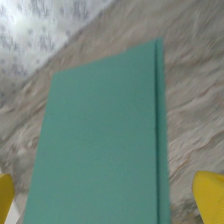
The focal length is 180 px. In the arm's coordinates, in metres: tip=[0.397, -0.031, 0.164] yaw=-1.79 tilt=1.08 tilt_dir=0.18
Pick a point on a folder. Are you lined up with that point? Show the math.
Folder: at (105, 140)
Going straight down, the gripper lands at: (182, 196)
Gap right in the image: about -0.093 m
Gap up in the image: about 0.084 m
Image right, in the arm's axes = (cos(yaw), sin(yaw)) = (cos(-1.79), sin(-1.79)) = (-0.217, -0.976)
Image up, in the arm's axes = (-sin(yaw), cos(yaw)) = (0.976, -0.217)
Move = gap right * image right + gap up * image up = -0.093 * (-0.217, -0.976) + 0.084 * (0.976, -0.217) = (0.102, 0.073) m
Target = tip + move = (0.397, -0.031) + (0.102, 0.073) = (0.499, 0.042) m
Distance to move = sqrt(0.102^2 + 0.073^2) = 0.125 m
Lined up (within 0.02 m)? 0.125 >= 0.02, so no
